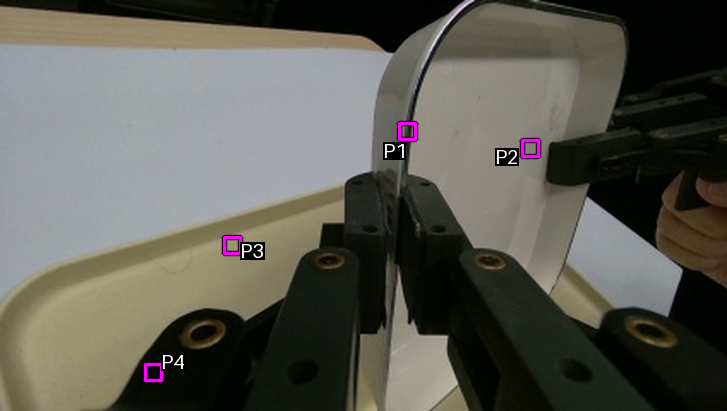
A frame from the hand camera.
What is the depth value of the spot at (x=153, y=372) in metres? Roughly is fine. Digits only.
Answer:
0.05
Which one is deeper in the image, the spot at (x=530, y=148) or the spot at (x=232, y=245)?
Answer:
spot at (x=232, y=245)
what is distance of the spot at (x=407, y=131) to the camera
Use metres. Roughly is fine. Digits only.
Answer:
0.10
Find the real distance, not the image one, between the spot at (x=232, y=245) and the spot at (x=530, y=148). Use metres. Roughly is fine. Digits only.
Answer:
0.18
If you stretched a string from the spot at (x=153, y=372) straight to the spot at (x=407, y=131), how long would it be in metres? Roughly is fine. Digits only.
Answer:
0.07
